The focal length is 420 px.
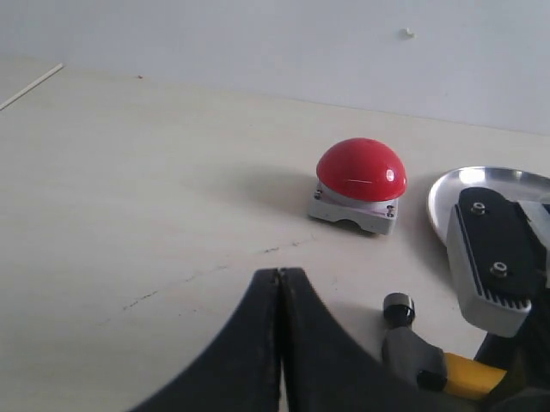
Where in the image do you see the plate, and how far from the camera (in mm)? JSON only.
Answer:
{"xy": [443, 202], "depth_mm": 480}

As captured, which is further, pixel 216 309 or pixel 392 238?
pixel 392 238

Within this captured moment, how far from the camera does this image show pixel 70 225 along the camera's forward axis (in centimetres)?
38.7

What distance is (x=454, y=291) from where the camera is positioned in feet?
1.230

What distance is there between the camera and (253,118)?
2.025 feet

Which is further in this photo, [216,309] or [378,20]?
[378,20]

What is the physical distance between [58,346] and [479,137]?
616 millimetres

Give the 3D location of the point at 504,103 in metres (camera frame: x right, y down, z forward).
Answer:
(0.360, -0.130, 0.664)

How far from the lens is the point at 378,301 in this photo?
35.5cm

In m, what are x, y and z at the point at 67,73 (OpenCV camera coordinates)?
(-0.320, -0.177, 0.663)

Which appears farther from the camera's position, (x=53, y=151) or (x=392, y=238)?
(x=53, y=151)

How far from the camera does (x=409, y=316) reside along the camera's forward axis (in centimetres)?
32.0

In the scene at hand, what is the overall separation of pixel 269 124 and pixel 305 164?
110mm

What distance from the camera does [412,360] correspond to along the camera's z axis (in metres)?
0.265

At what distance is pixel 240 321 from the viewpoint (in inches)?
3.42

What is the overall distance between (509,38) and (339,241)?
1.393 feet

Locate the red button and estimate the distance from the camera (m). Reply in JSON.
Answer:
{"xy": [361, 168], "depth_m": 0.410}

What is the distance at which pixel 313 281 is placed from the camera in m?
0.364

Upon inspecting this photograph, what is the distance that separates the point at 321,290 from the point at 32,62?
605 mm
